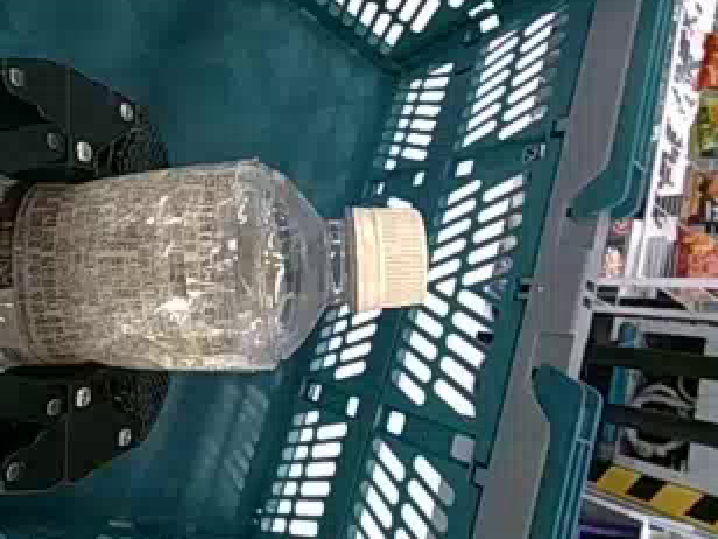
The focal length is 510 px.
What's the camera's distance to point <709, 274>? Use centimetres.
Approx. 102.8 cm.

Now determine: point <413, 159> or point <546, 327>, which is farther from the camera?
Point <413, 159>.

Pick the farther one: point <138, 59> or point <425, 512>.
Point <138, 59>.

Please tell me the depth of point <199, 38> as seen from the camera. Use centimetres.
Approx. 36.9 cm.

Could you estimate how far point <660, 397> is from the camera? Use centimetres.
Approx. 172.8 cm.

